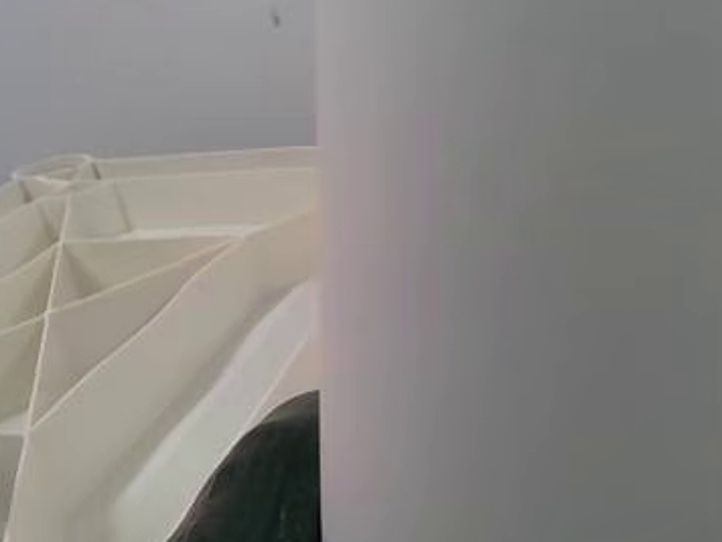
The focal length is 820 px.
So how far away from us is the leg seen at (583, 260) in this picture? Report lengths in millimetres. 53
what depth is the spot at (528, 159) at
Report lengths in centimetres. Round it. 5
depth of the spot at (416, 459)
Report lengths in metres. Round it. 0.06
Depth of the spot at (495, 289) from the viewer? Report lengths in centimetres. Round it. 5
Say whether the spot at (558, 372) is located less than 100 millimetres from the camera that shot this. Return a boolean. true
